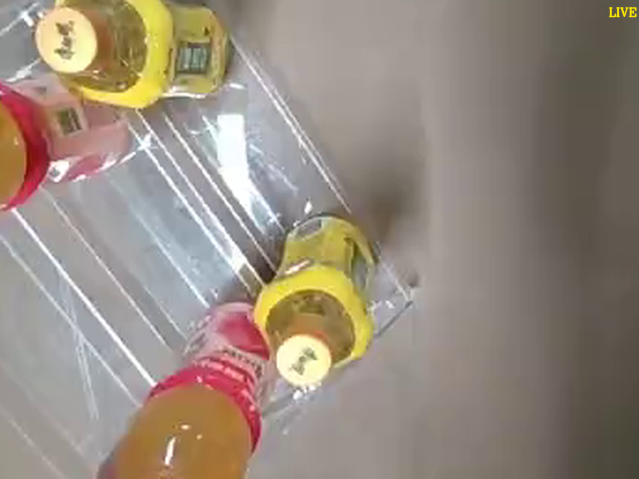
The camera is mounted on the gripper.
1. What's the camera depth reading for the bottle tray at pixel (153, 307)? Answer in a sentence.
I'd say 60.1 centimetres.
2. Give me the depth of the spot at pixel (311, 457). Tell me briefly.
Somewhere near 62.5 centimetres.
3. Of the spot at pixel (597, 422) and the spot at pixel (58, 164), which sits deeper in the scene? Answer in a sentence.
The spot at pixel (597, 422), it's more distant.
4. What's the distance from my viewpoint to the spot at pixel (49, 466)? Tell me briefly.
Roughly 64.8 centimetres from the viewpoint.
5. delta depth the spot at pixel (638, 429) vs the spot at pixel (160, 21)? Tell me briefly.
Looks like 20.8 centimetres.
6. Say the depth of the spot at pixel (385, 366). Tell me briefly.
Approximately 59.8 centimetres.
